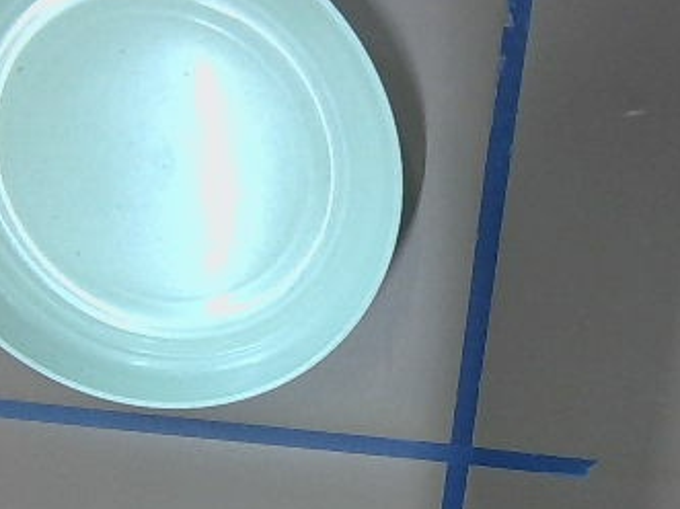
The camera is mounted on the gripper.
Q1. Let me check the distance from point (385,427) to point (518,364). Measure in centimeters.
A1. 6.8

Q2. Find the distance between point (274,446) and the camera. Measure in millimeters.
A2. 442

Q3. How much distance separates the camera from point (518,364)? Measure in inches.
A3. 16.3

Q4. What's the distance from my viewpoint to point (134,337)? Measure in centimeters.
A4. 41.7

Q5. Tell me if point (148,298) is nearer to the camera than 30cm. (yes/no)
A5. no

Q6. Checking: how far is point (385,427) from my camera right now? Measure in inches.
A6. 17.0

